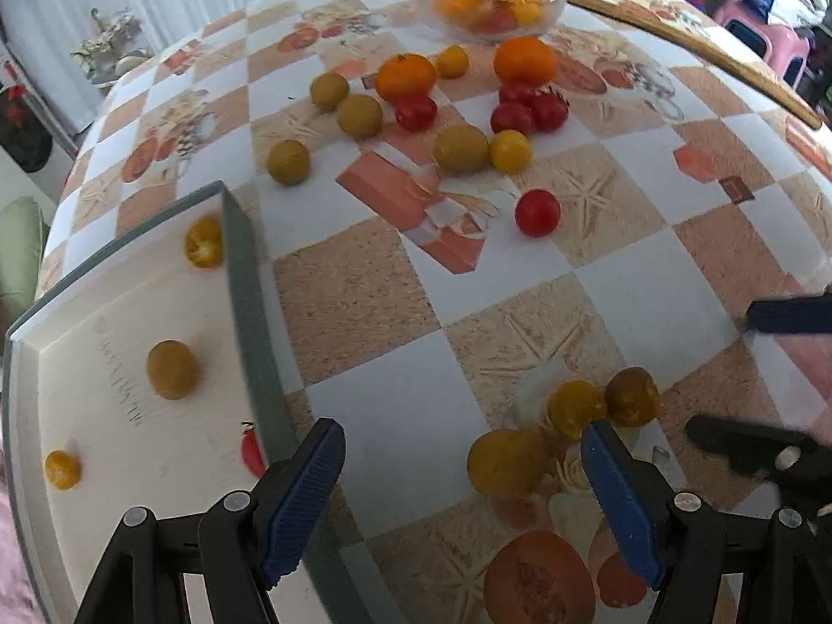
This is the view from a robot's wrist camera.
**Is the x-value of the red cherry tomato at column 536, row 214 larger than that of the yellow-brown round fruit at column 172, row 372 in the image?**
yes

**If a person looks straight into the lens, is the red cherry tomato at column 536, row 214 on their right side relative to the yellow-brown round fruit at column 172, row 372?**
no

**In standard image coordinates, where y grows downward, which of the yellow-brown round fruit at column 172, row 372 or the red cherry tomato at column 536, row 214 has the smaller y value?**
the red cherry tomato

